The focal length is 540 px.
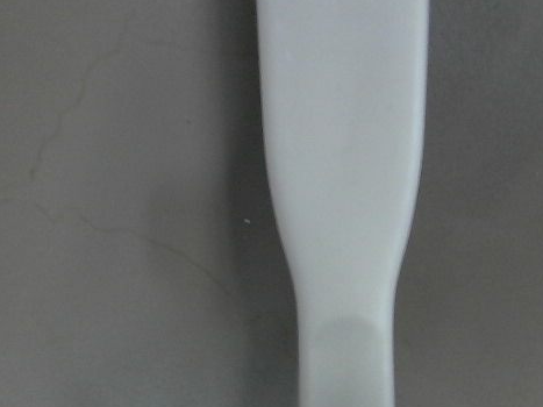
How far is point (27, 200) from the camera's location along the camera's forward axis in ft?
0.673

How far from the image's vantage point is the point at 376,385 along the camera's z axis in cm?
15.6

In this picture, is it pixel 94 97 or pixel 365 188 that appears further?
pixel 94 97

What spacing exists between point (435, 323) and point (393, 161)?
8.5 cm

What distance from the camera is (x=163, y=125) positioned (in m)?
0.199

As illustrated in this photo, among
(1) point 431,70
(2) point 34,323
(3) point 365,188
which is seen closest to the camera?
(3) point 365,188

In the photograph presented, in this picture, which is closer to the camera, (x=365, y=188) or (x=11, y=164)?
(x=365, y=188)

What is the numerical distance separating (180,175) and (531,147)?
5.15 inches

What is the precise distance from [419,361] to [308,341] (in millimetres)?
74

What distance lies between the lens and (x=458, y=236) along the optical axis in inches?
7.94

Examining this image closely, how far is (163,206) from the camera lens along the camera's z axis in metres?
0.204

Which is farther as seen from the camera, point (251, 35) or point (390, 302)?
point (251, 35)

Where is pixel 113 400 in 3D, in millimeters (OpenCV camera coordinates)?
(-63, 79, 217)

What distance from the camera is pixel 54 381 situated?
217 millimetres

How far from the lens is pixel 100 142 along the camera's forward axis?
200 mm

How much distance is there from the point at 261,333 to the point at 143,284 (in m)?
0.049

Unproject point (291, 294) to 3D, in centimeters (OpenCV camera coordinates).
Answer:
(0.8, 3.5, 20.7)

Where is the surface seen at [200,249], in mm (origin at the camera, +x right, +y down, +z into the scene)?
(-27, 17, 206)

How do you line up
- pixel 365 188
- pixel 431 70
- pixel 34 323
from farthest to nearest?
pixel 34 323
pixel 431 70
pixel 365 188

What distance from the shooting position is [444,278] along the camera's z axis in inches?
8.05

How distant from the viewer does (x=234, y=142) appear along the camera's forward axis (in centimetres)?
19.9

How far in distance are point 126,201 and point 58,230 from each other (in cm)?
2.8

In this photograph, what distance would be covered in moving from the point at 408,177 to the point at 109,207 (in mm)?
112
